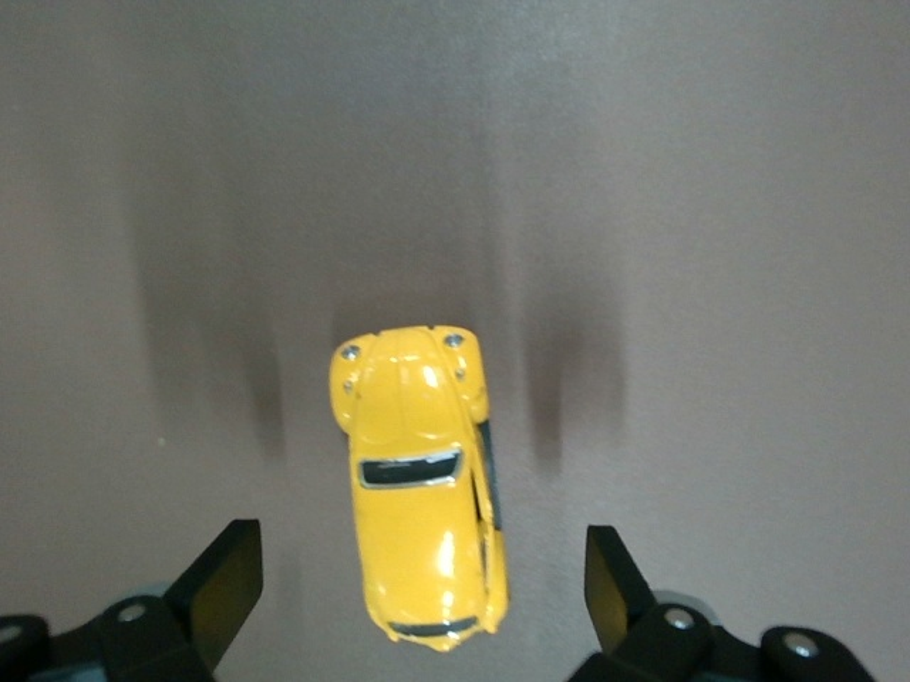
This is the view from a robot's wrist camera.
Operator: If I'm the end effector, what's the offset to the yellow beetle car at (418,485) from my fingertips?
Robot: Left 1 mm / up 25 mm / back 8 mm.
